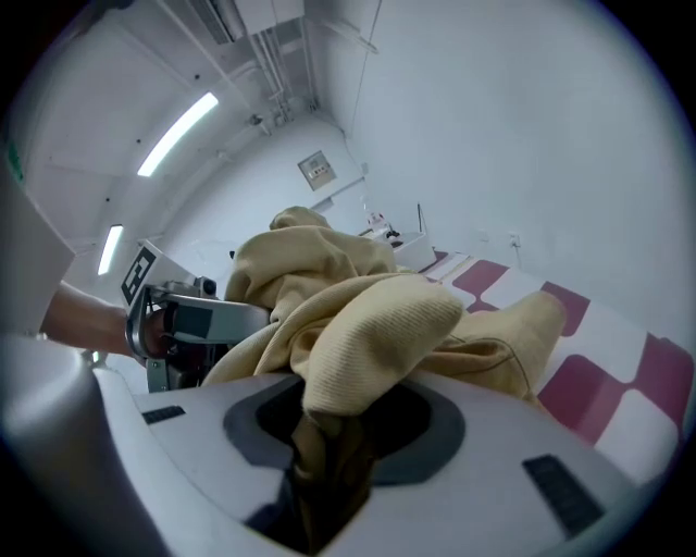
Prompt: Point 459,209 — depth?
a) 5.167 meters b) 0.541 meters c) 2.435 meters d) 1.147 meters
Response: d

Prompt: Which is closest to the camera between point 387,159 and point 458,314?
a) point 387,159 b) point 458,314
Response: b

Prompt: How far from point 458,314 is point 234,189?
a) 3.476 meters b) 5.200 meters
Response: a

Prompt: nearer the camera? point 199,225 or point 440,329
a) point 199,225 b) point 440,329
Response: b

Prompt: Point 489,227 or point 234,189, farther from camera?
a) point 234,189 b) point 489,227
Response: a

